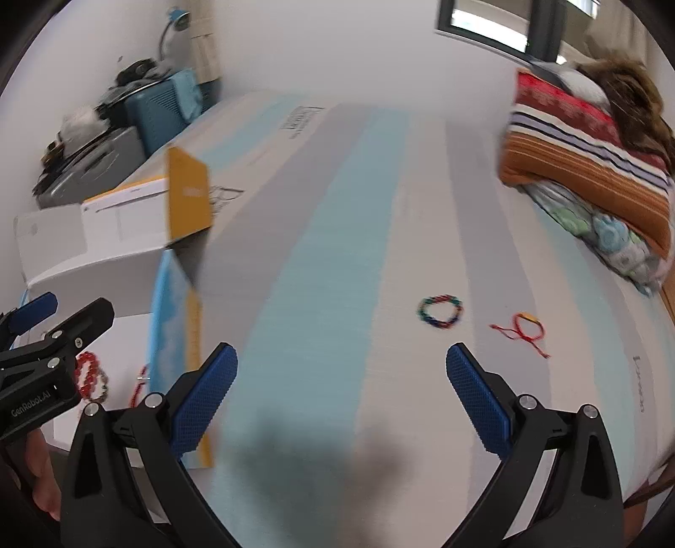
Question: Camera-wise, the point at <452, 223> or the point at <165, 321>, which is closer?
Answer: The point at <165, 321>

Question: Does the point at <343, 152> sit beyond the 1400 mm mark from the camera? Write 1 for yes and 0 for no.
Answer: 0

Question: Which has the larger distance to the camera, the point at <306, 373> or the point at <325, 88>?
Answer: The point at <325, 88>

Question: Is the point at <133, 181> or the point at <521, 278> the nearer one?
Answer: The point at <521, 278>

